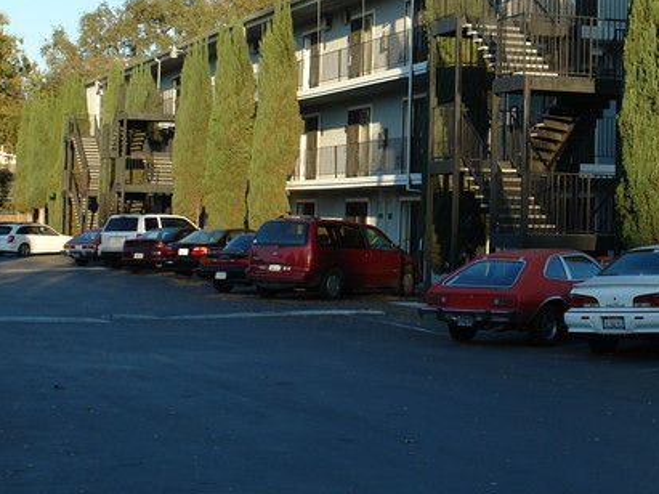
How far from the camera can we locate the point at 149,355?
19.1 meters

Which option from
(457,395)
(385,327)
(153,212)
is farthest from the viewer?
(153,212)

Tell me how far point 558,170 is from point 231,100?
17.6m

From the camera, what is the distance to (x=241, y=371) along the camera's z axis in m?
17.1

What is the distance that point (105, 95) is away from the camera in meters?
65.9

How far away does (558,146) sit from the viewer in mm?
31125

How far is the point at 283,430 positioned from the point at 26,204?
70.4 metres

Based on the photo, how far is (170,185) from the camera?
59.6 m

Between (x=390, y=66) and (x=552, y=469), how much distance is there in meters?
30.1

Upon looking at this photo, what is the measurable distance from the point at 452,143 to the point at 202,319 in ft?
28.2

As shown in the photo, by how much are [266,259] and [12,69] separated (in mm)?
50036

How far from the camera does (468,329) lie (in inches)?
847

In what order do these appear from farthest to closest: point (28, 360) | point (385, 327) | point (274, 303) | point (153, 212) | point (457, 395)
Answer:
point (153, 212)
point (274, 303)
point (385, 327)
point (28, 360)
point (457, 395)

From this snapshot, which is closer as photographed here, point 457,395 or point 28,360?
point 457,395

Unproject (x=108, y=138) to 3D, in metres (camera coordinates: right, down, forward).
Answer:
(-9.27, -4.62, 62.07)

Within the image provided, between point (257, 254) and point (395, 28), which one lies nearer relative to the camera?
point (257, 254)

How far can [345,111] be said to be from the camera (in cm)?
4683

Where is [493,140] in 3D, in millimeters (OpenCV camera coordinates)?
(3428, -2234, 29989)

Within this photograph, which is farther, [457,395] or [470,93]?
[470,93]

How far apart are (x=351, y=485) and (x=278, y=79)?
1378 inches

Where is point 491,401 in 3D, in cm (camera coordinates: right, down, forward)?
(162, 154, 1437)

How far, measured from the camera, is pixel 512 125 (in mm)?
31507

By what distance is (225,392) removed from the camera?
49.2 ft
